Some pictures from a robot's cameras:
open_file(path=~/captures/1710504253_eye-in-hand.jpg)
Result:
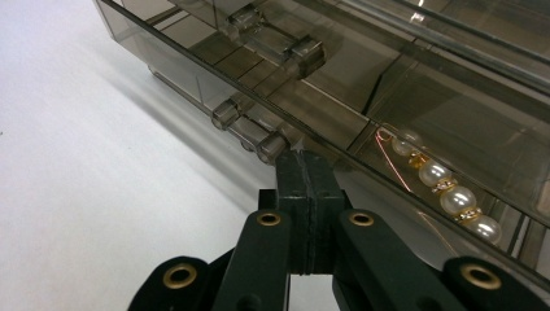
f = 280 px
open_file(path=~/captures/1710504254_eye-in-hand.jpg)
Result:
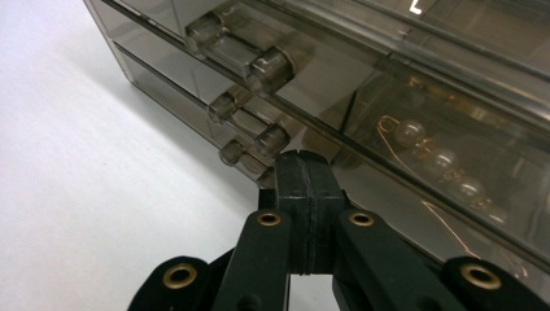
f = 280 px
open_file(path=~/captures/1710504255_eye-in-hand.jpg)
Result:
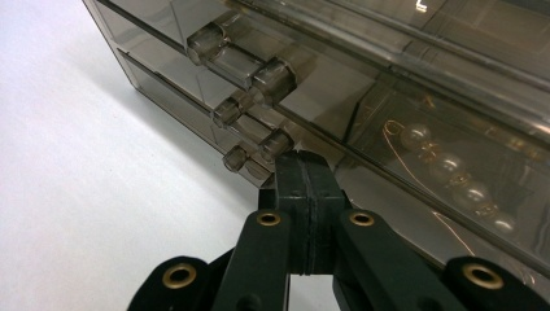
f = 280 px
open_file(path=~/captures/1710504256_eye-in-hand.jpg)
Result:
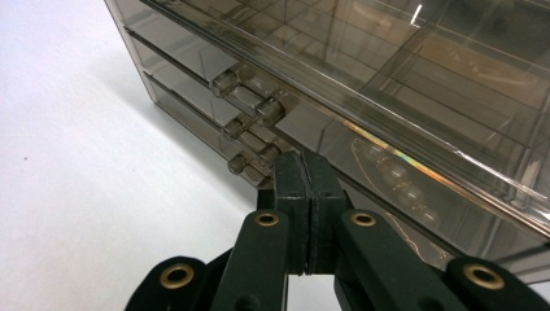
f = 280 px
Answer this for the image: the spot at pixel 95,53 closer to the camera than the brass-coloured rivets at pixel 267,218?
no
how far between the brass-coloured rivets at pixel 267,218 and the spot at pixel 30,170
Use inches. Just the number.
8.4
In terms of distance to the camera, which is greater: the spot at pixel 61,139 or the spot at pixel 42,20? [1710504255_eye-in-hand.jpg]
spot at pixel 42,20
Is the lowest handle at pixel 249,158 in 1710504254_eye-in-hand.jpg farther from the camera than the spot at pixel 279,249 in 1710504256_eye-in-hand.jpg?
yes
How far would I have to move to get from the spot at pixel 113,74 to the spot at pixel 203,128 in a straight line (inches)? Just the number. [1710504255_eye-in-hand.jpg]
3.9
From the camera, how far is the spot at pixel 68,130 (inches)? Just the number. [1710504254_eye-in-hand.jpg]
6.9
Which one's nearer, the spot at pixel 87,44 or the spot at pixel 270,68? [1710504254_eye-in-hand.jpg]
spot at pixel 270,68
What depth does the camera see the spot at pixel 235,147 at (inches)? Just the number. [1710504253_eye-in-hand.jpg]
6.8
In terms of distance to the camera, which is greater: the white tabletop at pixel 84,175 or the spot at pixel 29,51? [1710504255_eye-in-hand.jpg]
spot at pixel 29,51
